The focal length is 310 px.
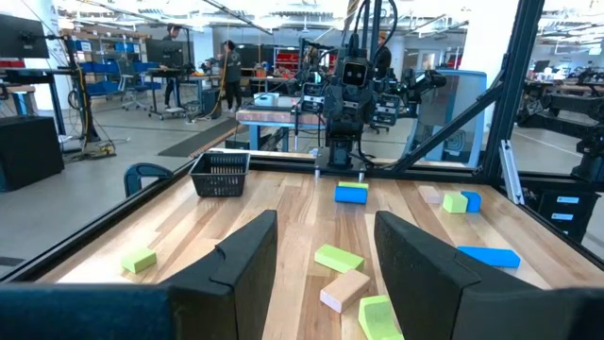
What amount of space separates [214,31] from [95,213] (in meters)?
3.087

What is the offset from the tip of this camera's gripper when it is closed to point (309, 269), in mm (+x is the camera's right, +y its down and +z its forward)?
(-4, 110, 300)

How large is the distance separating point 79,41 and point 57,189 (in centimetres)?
227.1

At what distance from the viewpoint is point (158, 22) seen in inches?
167.69

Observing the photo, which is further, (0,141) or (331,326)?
(0,141)

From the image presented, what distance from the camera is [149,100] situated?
4915 mm

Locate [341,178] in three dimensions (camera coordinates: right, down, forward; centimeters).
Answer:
(8.9, 1.4, 74.5)

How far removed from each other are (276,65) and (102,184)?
2551 millimetres

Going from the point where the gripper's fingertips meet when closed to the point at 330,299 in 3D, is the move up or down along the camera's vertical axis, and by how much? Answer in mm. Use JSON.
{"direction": "down", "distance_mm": 124}

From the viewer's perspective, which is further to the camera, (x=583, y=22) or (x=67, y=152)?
(x=583, y=22)

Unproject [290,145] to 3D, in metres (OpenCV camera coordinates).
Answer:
(-0.104, -0.199, 2.249)

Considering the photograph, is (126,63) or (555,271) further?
(126,63)

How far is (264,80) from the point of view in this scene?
4.058m

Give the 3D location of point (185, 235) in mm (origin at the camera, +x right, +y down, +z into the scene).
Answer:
(-186, 98, 476)

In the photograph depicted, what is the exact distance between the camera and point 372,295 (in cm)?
36.6

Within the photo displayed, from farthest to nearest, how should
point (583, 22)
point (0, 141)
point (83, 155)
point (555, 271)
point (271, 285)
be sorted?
1. point (583, 22)
2. point (83, 155)
3. point (0, 141)
4. point (555, 271)
5. point (271, 285)

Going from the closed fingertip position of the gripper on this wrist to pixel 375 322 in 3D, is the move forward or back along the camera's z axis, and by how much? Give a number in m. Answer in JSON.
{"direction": "forward", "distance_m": 0.196}

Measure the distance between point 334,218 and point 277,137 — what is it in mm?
1700

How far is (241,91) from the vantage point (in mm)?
4324

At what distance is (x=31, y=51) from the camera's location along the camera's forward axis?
3.180m

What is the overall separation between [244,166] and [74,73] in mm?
3828

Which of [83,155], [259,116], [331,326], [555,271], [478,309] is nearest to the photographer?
[478,309]

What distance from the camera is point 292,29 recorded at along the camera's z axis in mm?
4086

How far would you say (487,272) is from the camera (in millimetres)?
65

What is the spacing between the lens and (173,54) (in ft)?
14.222

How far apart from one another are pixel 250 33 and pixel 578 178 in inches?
167.41

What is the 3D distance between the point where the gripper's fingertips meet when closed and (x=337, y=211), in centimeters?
47.5
